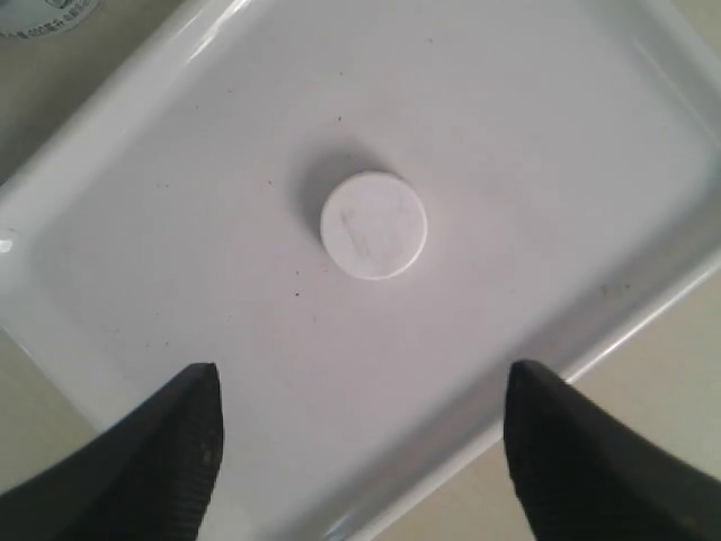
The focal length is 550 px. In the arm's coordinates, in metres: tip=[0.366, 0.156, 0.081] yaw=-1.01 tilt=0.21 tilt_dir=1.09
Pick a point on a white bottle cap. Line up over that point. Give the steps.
White bottle cap: pixel (375, 224)
Spot straight below the gripper: (385, 290)
Error right in the image ≈ -0.004 m
Error up in the image ≈ 0.027 m
Image right, in the arm's axes = (cos(yaw), sin(yaw)) = (cos(-1.01), sin(-1.01)) = (0.532, -0.847)
Image up, in the arm's axes = (-sin(yaw), cos(yaw)) = (0.847, 0.532)
Move = error right · image right + error up · image up = -0.004 · (0.532, -0.847) + 0.027 · (0.847, 0.532) = (0.021, 0.018) m
New position = tip + move = (0.366, 0.156) + (0.021, 0.018) = (0.387, 0.174) m
Length of the move = √(0.021² + 0.018²) = 0.028 m
Lined up already (within 0.02 m)? 0.028 ≥ 0.02, so no
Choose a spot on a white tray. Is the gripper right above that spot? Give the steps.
White tray: pixel (542, 135)
Spot straight below the gripper: (385, 290)
Error right in the image ≈ 0.056 m
Error up in the image ≈ 0.061 m
Image right, in the arm's axes = (cos(yaw), sin(yaw)) = (cos(-1.01), sin(-1.01)) = (0.532, -0.847)
Image up, in the arm's axes = (-sin(yaw), cos(yaw)) = (0.847, 0.532)
Move = error right · image right + error up · image up = 0.056 · (0.532, -0.847) + 0.061 · (0.847, 0.532) = (0.081, -0.015) m
New position = tip + move = (0.366, 0.156) + (0.081, -0.015) = (0.447, 0.141) m
Length of the move = √(0.081² + (-0.015)²) = 0.082 m
Lined up (within 0.02 m)? 0.082 ≥ 0.02, so no
